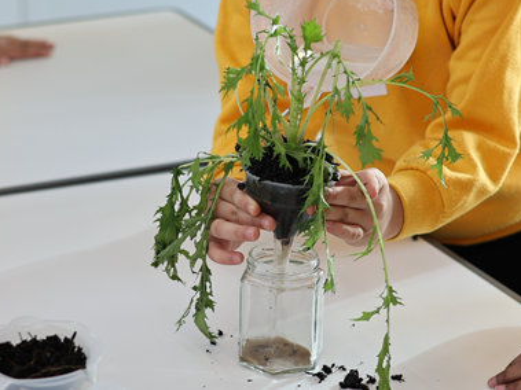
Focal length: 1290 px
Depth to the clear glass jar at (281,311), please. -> 107.9 cm.
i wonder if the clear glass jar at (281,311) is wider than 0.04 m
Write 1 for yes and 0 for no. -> 1
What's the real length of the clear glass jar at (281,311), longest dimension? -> 11.0 cm.
